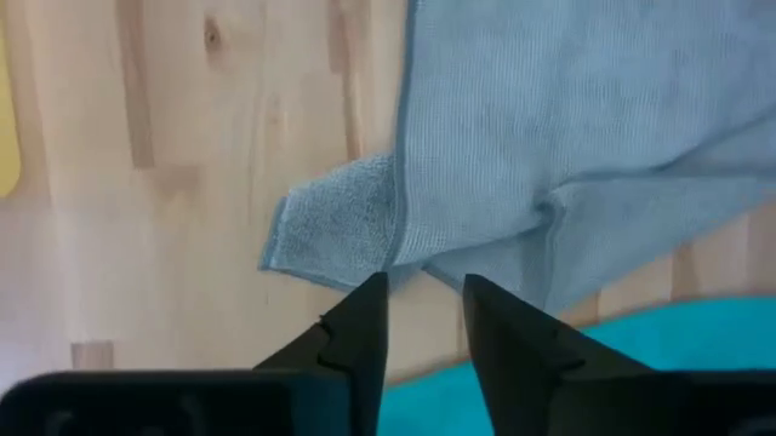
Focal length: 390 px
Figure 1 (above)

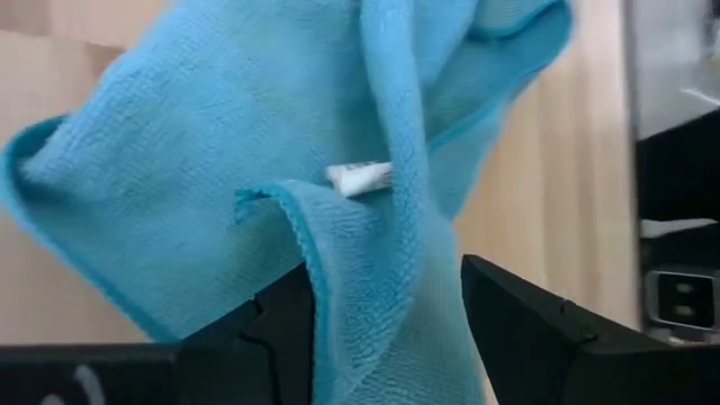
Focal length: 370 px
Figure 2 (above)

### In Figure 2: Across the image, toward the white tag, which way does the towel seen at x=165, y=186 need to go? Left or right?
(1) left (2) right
2

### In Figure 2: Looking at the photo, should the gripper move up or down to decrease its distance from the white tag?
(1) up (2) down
1

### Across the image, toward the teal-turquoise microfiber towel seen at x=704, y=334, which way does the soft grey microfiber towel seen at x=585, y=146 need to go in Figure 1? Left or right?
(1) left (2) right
2

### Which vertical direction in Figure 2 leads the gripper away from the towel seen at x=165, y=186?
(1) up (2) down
2

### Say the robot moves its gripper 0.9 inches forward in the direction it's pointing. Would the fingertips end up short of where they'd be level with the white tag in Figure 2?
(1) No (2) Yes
1

